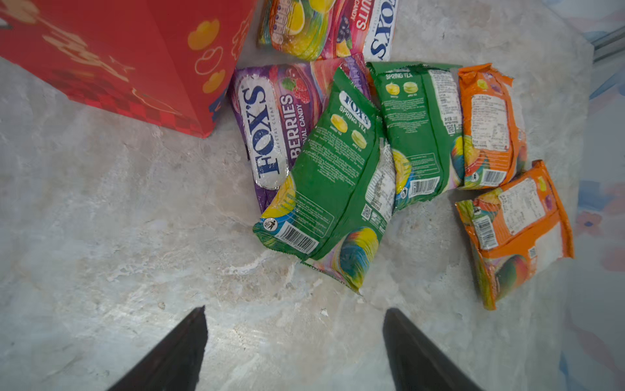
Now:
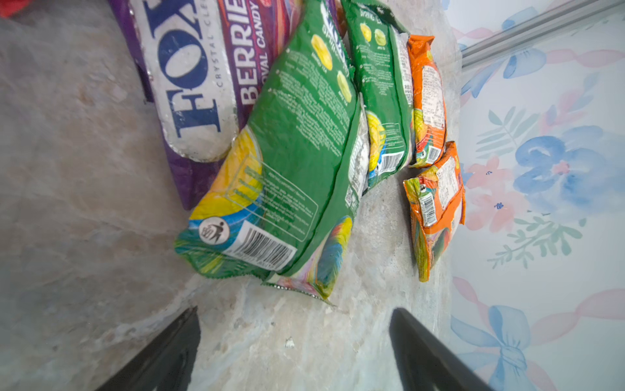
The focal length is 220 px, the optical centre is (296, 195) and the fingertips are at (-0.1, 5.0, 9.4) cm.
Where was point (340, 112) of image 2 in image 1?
[354, 156]
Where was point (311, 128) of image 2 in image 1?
[328, 169]
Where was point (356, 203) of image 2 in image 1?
[380, 218]
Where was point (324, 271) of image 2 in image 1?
[347, 265]
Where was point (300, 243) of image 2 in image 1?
[320, 238]
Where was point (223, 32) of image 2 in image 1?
[281, 124]
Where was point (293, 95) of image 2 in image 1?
[316, 152]
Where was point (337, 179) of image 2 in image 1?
[351, 200]
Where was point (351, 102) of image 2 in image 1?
[367, 148]
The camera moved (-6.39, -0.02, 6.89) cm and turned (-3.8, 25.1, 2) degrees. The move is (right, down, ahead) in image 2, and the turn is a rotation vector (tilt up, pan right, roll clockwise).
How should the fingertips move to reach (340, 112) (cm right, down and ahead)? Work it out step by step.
Same point in image 1: (354, 156)
Lens distortion: small
Corrected for the turn = (354, 156) rotated by (3.8, -25.1, -2) degrees = (254, 141)
Disparity in x = 254 - 340 = -86 px
Pixels from centre = 254 - 296 = -42 px
Depth = (focal length × move right - pixels from centre × move ahead) / disparity = (220 × (-6.39) - (-42) × 6.89) / (-86) = (-1405.8 - (-289.38)) / (-86) = -1116.42 / (-86) = 13.0 cm
Right of the camera ≈ 2.6 cm
Down from the camera ≈ -4.6 cm
Offset = (right, down, depth) - fingertips = (2.6, -4.6, 13.0) - (-0.1, 5.0, 9.4) = (2.7, -9.6, 3.6) cm
Would the fingertips close on that exact spot? no
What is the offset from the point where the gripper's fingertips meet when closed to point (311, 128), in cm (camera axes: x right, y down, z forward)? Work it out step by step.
Same point in image 1: (328, 169)
Lens distortion: small
Corrected for the turn = (328, 169) rotated by (3.8, -25.1, -2) degrees = (228, 153)
Disparity in x = 228 - 311 = -83 px
Pixels from centre = 228 - 296 = -68 px
Depth = (focal length × move right - pixels from centre × move ahead) / disparity = (220 × (-6.39) - (-68) × 6.89) / (-83) = (-1405.8 - (-468.52)) / (-83) = -937.28 / (-83) = 11.3 cm
Right of the camera = (x - centre x) × depth / focal length = (311 - 296) × 11.3 / 220 = 0.8 cm
Down from the camera = (y - centre y) × depth / focal length = (128 - 195) × 11.3 / 220 = -3.4 cm
Offset = (right, down, depth) - fingertips = (0.8, -3.4, 11.3) - (-0.1, 5.0, 9.4) = (0.9, -8.4, 1.9) cm
Would the fingertips close on that exact spot? no
